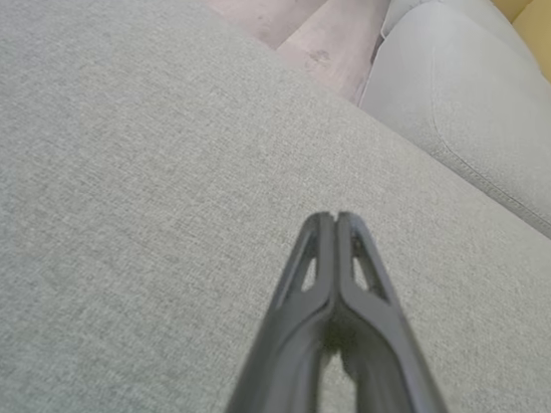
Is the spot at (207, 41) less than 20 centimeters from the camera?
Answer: no
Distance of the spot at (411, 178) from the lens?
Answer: 35.1 centimeters or so.
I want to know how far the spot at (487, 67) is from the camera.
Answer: Estimated at 91.9 centimeters.
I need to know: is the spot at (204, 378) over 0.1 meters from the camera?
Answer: yes
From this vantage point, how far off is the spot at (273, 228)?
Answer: Around 23.2 centimeters.
